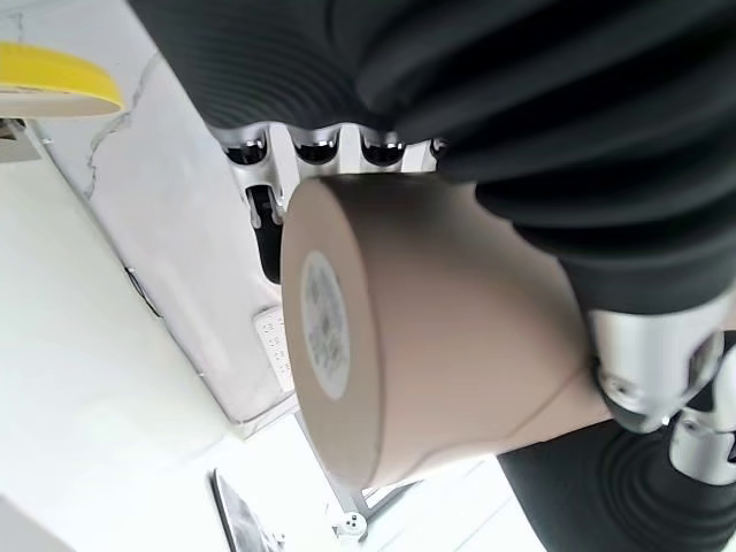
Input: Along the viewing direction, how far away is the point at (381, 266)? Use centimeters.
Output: The depth is 7.9 centimeters.
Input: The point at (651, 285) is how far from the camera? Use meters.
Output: Close to 0.062 meters.
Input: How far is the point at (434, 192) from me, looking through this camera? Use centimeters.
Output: Somewhere near 8.8 centimeters.
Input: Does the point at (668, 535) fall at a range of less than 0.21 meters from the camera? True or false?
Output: true
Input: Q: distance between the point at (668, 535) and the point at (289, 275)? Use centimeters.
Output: It comes to 17.7 centimeters.
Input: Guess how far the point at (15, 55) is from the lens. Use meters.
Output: Around 0.254 meters.
